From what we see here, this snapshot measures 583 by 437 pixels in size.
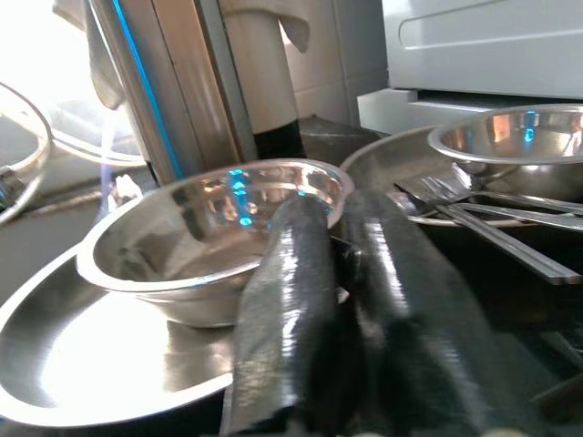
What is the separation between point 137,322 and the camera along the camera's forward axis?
18.7 centimetres

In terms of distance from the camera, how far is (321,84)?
23.85 inches

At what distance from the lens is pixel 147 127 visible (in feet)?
1.10

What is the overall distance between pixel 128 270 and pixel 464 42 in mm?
356

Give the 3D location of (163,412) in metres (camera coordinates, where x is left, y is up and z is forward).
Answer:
(0.036, -0.058, 0.105)

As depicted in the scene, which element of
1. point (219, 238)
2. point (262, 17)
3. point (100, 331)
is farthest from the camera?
point (262, 17)

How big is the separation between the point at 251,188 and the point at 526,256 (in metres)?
0.15

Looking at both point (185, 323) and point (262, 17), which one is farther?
point (262, 17)

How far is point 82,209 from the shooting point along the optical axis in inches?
18.87

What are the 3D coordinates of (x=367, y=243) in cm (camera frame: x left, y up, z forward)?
(-1.5, -0.6, 7.0)

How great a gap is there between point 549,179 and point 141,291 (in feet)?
0.66

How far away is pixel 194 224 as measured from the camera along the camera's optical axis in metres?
0.23

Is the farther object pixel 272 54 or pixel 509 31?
pixel 272 54

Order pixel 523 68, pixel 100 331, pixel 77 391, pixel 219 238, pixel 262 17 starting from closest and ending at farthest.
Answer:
pixel 77 391, pixel 100 331, pixel 219 238, pixel 523 68, pixel 262 17

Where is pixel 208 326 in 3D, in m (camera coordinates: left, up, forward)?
(0.039, -0.054, 0.172)

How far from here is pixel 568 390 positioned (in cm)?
12.1

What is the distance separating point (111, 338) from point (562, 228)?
0.677 ft

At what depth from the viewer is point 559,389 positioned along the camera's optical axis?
0.12m

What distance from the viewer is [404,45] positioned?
0.43 m

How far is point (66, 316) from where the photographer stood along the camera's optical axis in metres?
0.20

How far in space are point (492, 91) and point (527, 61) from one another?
4.2cm

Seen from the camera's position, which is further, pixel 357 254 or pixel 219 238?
pixel 219 238

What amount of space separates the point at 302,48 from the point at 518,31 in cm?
24.8
